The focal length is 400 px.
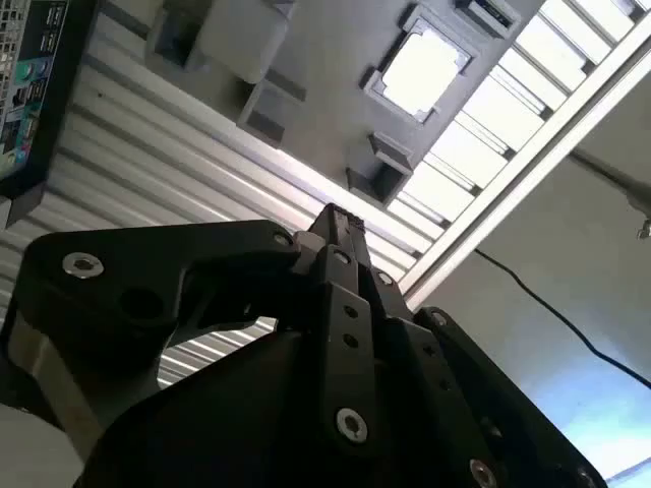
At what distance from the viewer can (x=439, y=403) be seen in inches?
2.98

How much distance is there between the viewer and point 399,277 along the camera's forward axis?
0.396m

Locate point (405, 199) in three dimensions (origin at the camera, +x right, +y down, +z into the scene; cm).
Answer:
(7.1, -3.8, 35.4)

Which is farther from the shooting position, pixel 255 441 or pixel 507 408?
pixel 507 408

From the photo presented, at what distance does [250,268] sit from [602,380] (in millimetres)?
2132

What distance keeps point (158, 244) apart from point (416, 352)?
0.198 feet

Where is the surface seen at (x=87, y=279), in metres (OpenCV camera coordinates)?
(-0.041, 0.006, 0.069)

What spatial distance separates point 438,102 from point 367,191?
85 millimetres

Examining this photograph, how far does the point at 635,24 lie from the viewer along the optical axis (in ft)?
0.932

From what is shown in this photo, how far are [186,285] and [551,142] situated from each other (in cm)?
33.9

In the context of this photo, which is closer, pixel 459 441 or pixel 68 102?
pixel 459 441

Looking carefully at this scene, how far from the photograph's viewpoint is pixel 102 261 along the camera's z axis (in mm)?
74

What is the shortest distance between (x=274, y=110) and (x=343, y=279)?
0.231 meters

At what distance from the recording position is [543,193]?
0.761 m

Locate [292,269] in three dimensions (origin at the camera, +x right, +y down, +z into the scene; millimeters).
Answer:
(-9, 7, 108)

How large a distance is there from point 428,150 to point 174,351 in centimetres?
34.3

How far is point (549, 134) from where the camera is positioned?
32.4 centimetres

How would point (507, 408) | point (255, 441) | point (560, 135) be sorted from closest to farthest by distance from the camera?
1. point (255, 441)
2. point (507, 408)
3. point (560, 135)

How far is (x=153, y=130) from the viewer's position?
31.7 cm

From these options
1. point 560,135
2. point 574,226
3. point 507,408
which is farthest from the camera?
point 574,226

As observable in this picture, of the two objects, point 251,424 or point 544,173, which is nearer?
point 251,424

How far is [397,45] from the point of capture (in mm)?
281

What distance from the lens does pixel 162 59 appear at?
251mm
